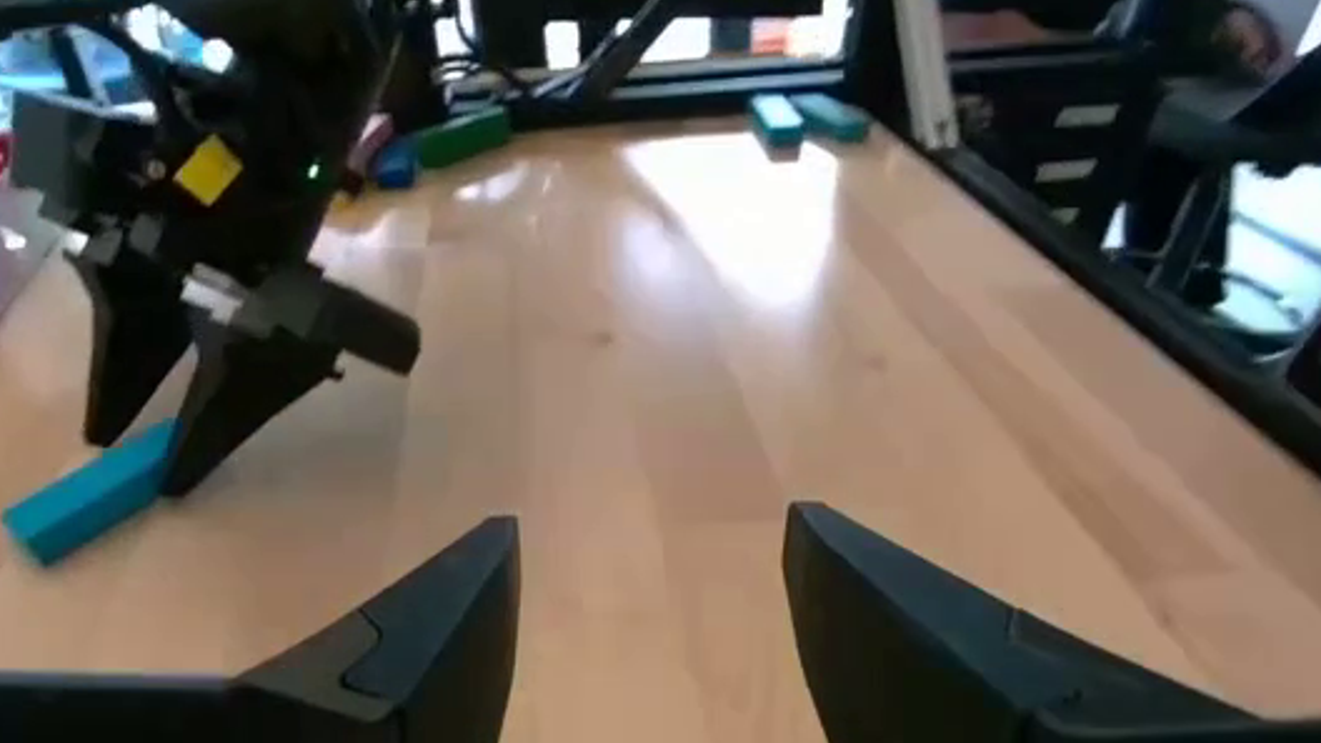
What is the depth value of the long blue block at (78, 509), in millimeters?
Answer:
290mm.
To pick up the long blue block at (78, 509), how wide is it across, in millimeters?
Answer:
25mm.
